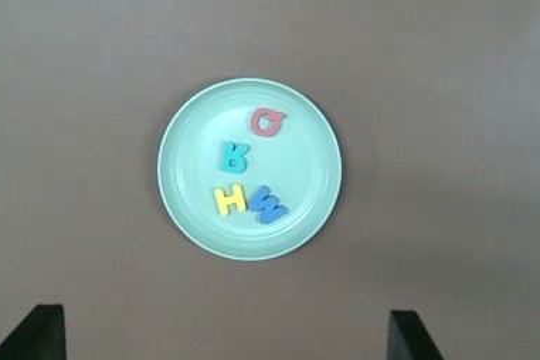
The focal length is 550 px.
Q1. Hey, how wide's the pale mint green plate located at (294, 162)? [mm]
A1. 199 mm

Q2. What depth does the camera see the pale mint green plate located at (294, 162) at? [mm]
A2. 614 mm

